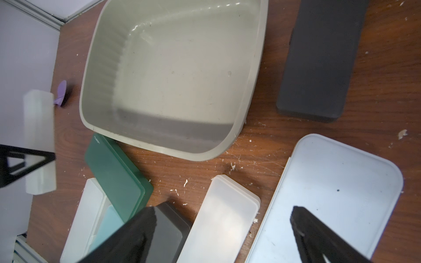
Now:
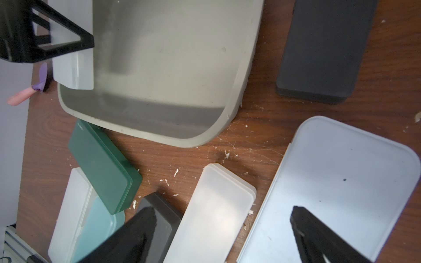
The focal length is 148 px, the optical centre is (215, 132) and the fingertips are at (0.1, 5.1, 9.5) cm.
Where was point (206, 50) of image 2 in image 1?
[213, 73]
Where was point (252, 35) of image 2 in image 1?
[257, 60]
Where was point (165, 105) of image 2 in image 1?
[176, 121]
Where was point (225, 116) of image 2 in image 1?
[234, 132]
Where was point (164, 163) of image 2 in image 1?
[174, 174]
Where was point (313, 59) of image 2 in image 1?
[308, 84]
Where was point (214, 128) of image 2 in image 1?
[224, 143]
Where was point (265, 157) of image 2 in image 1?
[268, 169]
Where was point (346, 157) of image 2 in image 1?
[339, 169]
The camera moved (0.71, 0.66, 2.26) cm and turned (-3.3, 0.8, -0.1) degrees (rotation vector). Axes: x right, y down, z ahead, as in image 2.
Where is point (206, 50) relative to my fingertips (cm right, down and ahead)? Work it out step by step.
In image 1: (213, 73)
Lens distortion: small, but non-square pixels can throw off triangulation
Depth ≈ 21.6 cm
Right of the camera ≈ -1.3 cm
Down from the camera ≈ -11.1 cm
Offset = (right, down, depth) − fingertips = (-1.3, -11.1, 21.6) − (0.1, 5.1, 9.5) = (-1.4, -16.2, 12.1) cm
If I closed now, would that point be between the fingertips? no
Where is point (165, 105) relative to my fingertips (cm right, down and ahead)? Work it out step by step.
In image 1: (176, 121)
Lens distortion: small
Corrected for the turn = (176, 121) rotated by (3.3, -0.8, 0.1) degrees = (174, 112)
Shift in x = 174 − 165 = 9 px, too small to triangulate
Depth ≈ 24.0 cm
Right of the camera ≈ -8.1 cm
Down from the camera ≈ -4.0 cm
Offset = (right, down, depth) − fingertips = (-8.1, -4.0, 24.0) − (0.1, 5.1, 9.5) = (-8.2, -9.1, 14.5) cm
If I closed now, would that point be between the fingertips? no
